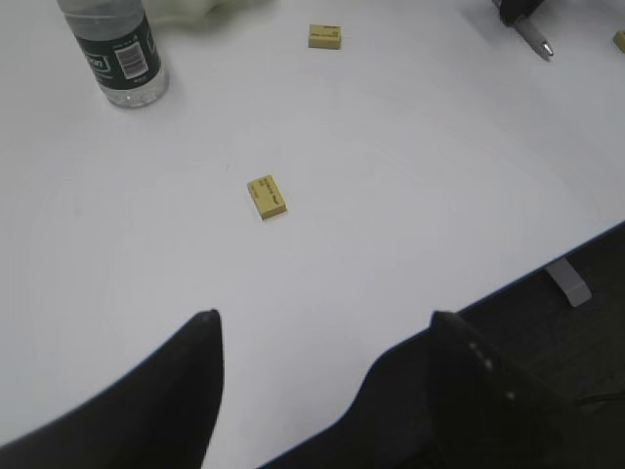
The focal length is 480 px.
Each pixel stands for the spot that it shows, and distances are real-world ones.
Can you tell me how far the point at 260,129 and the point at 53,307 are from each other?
0.711 feet

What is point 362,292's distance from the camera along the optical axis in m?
0.357

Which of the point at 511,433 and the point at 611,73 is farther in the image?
the point at 611,73

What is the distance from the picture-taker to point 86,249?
36.9 cm

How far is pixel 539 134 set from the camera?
0.435m

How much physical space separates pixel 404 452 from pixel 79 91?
2.999 ft

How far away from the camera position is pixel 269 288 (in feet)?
1.170

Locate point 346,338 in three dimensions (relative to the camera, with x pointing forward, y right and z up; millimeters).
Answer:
(340, 24, -86)

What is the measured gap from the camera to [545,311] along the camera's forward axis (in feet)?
3.912

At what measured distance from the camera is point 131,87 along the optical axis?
41.9 cm

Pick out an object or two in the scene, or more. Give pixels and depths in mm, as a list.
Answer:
- bottle (115, 50): 384 mm

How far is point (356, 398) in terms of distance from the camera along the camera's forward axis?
1.095 ft

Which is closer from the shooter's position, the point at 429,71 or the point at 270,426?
the point at 270,426

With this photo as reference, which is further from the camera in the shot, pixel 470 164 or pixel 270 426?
pixel 470 164

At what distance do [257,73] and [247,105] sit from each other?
0.133 ft

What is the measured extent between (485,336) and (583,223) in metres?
0.839

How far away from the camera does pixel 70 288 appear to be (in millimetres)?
353

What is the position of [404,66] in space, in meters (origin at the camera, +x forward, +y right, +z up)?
(0.474, 0.091, 0.148)
